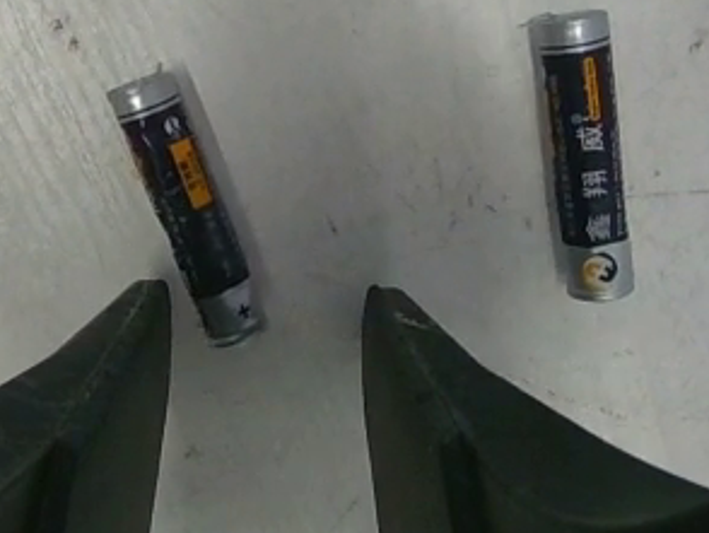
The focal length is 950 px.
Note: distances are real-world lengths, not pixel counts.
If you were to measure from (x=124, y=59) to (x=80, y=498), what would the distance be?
7.5cm

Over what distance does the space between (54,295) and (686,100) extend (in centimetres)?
10.2

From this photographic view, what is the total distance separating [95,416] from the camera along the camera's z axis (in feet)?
0.300

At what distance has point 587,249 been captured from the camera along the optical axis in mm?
141

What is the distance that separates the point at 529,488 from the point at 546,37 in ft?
0.252

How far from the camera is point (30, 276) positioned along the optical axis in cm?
14.8

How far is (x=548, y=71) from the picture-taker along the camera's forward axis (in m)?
0.134

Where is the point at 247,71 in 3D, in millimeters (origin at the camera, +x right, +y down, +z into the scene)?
(-16, -29, 139)

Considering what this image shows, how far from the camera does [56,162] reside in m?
0.142

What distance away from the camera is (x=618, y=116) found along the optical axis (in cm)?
14.4

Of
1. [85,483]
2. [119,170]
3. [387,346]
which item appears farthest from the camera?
[119,170]

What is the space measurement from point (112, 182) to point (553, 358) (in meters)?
0.075

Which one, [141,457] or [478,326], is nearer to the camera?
[141,457]

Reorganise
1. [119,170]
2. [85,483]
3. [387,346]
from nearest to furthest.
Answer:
[85,483] → [387,346] → [119,170]

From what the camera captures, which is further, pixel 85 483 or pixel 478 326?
pixel 478 326

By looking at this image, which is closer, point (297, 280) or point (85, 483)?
point (85, 483)

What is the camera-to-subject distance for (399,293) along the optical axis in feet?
0.468

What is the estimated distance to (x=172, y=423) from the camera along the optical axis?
0.158 metres

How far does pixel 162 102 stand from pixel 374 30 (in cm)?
3.3

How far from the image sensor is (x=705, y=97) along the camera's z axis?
14.3 centimetres

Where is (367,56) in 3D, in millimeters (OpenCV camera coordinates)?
(2, -31, 139)

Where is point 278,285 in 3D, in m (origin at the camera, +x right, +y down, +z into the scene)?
(-0.012, 0.003, 0.150)
